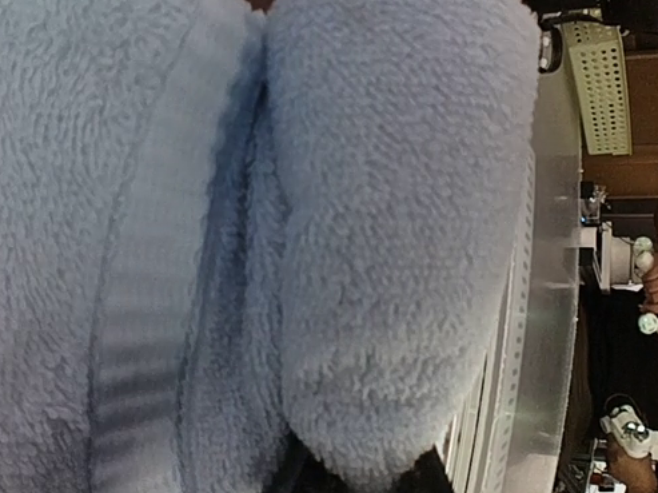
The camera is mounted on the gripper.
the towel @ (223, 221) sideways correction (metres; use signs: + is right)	-0.028
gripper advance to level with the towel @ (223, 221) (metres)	0.011
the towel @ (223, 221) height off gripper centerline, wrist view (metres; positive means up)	0.051
